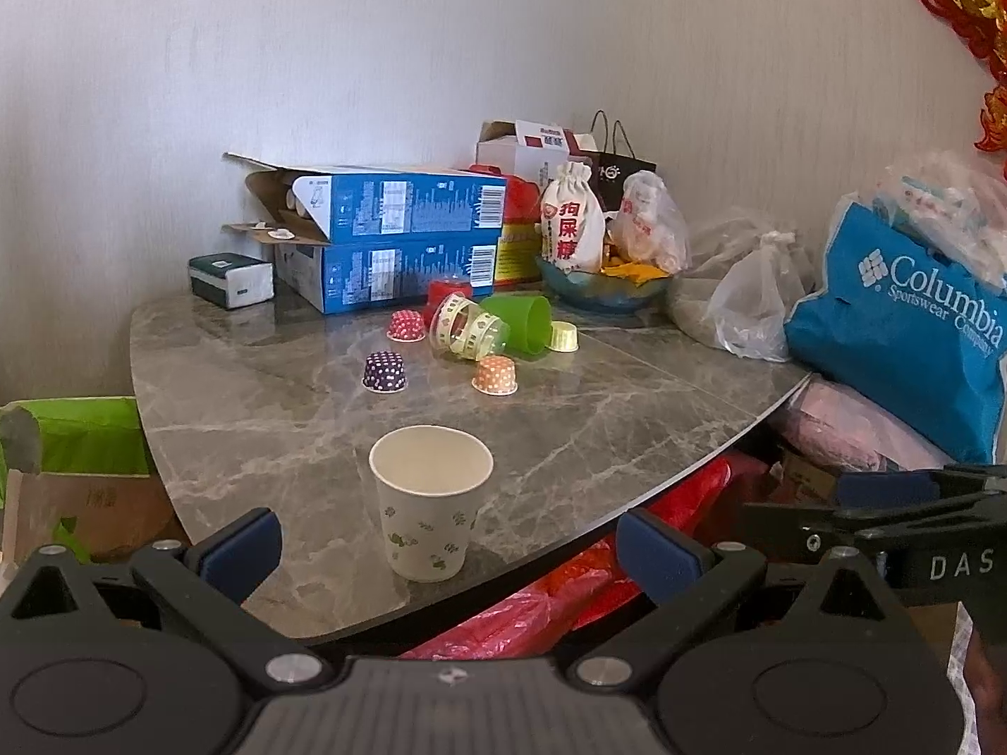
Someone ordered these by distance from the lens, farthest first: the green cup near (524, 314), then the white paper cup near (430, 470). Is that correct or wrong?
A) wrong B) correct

B

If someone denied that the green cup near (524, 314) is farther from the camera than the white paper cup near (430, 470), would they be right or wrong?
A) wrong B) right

A

